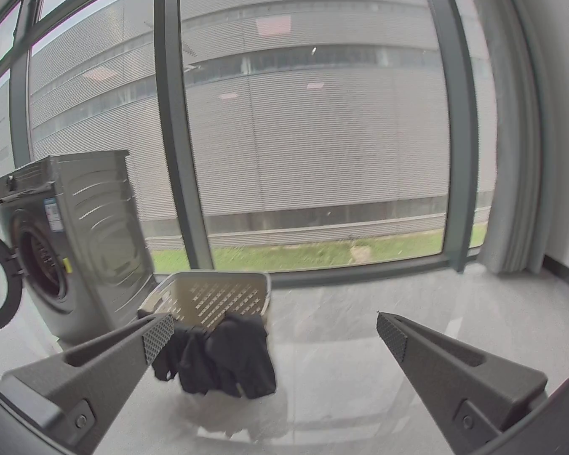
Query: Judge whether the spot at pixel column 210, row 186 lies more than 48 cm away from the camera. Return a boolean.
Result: true
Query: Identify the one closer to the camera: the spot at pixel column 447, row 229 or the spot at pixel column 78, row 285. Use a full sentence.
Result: Comparing how far the spot at pixel column 447, row 229 and the spot at pixel column 78, row 285 are from the camera, the nearer is the spot at pixel column 78, row 285.
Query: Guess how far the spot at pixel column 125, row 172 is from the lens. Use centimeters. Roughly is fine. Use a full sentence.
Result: Looking through the camera, the spot at pixel column 125, row 172 is about 78 cm away.
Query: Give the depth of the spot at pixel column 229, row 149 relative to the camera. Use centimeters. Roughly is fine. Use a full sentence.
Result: The distance between the lens and the spot at pixel column 229, row 149 is 103 cm.
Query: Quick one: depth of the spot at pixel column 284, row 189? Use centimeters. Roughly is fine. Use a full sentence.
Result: The distance from the camera to the spot at pixel column 284, row 189 is 111 cm.
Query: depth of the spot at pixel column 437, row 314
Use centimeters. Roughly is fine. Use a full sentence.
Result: The distance from the camera to the spot at pixel column 437, row 314 is 86 cm.
